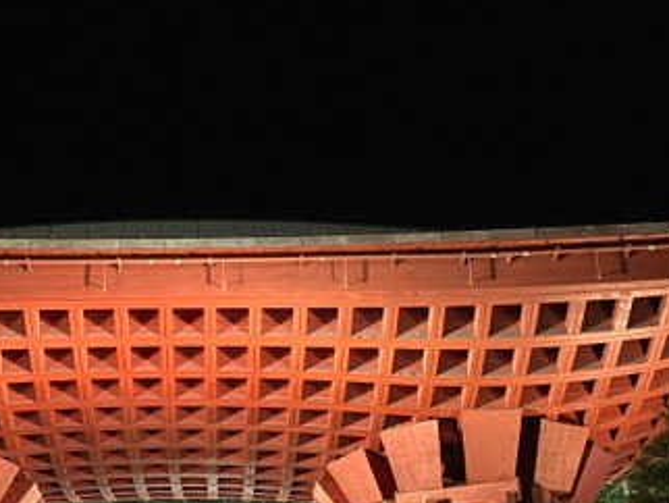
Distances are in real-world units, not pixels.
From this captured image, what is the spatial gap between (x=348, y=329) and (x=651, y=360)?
15.9 ft

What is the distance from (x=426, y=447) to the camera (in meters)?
19.3

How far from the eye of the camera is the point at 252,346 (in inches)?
726

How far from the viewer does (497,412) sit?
1906 cm

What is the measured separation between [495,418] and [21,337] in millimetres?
7657

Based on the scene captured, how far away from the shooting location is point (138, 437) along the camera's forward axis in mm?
21255

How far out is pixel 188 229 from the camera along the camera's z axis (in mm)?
24075

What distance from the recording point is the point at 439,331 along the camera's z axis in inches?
715

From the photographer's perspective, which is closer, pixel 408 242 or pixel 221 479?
pixel 408 242

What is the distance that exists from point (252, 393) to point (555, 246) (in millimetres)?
5600

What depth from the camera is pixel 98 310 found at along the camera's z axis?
698 inches

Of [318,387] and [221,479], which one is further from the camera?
[221,479]

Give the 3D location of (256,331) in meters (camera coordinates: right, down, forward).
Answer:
(-1.22, 1.25, 18.22)

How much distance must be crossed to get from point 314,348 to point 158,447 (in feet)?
15.9

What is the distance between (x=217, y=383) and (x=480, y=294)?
187 inches

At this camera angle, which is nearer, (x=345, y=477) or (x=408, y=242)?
(x=408, y=242)

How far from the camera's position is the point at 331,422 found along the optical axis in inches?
809

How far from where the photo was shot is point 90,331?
1796 cm

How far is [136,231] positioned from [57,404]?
5.87m

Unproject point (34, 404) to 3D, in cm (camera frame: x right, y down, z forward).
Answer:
(-503, 255, 1906)

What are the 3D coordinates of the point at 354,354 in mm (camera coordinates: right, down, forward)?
(310, 1666, 18928)
